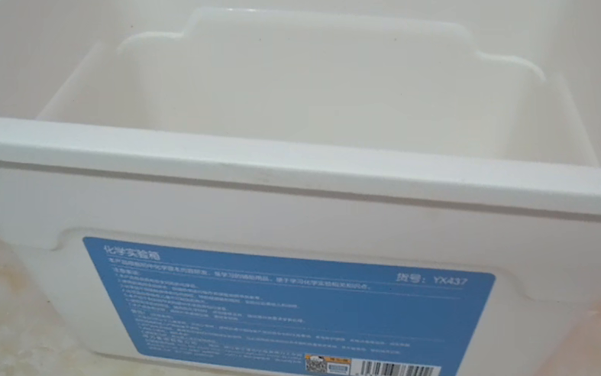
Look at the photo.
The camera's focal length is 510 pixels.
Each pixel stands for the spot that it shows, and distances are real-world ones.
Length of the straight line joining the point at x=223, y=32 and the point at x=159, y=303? 20.7 centimetres
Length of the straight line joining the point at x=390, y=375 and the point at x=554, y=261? 11.5 centimetres
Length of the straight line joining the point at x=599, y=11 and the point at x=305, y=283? 21.2 centimetres
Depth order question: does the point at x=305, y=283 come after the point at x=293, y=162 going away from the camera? Yes
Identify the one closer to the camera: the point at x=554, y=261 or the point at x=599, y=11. The point at x=554, y=261
